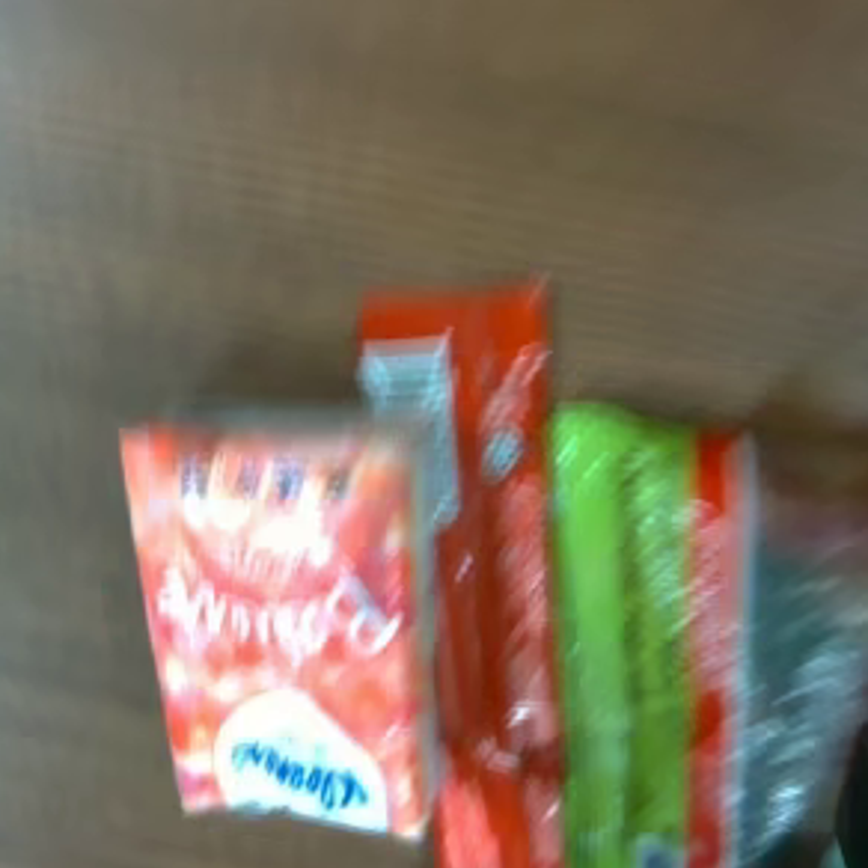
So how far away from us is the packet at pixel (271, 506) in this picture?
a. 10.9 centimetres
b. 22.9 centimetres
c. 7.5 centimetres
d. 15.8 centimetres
d. 15.8 centimetres
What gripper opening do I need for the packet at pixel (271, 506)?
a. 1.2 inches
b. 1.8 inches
b. 1.8 inches
